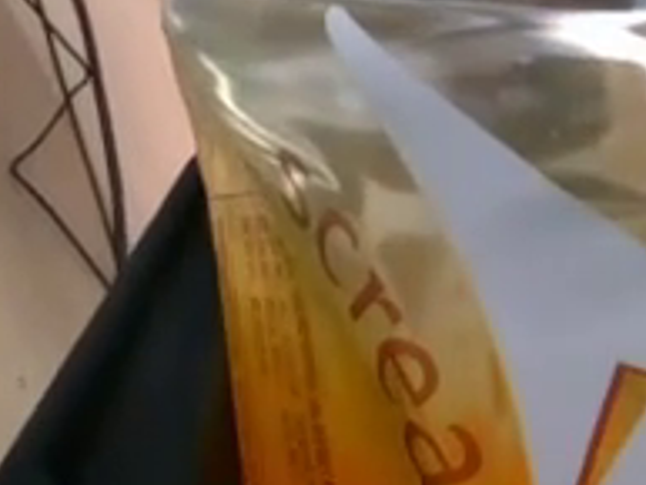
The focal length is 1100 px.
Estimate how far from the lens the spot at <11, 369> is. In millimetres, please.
That's 390 millimetres.

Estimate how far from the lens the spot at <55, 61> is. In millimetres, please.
That's 607 millimetres.

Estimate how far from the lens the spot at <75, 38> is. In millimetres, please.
That's 613 millimetres.

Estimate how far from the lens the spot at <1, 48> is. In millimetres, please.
That's 585 millimetres.

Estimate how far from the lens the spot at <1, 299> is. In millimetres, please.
That's 417 millimetres.

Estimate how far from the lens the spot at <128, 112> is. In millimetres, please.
That's 606 millimetres.

